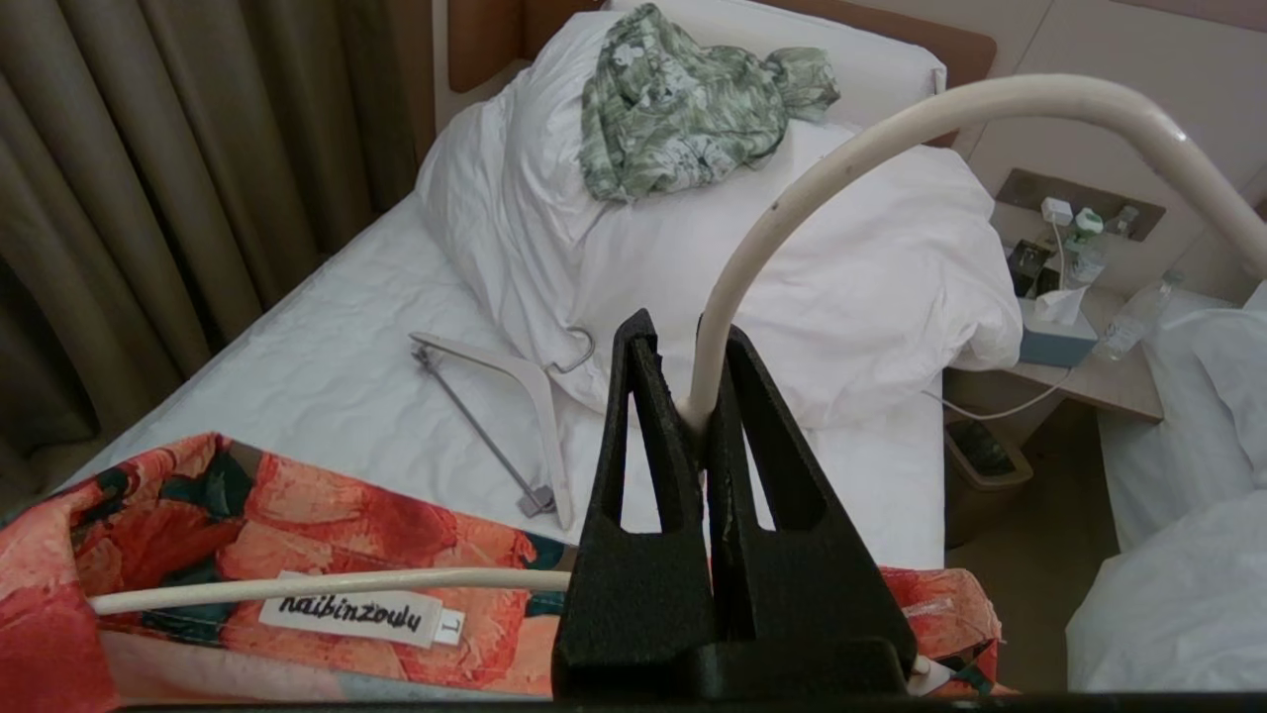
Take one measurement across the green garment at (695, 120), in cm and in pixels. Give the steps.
True size ≈ 30.6 cm
Endpoints: (584, 90), (778, 143)
Apparent size = √((778 - 584)² + (143 - 90)²) = 201 px
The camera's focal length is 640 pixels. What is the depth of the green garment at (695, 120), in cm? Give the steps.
Distance from the camera = focal length · true size / apparent size = 640 · 30.6 / 201 = 97.4 cm
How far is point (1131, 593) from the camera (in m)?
1.062
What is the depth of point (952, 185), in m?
1.115
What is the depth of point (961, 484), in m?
1.461
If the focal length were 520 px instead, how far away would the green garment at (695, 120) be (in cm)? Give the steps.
Distance from the camera = focal length · true size / apparent size = 520 · 30.6 / 201 = 79.2 cm
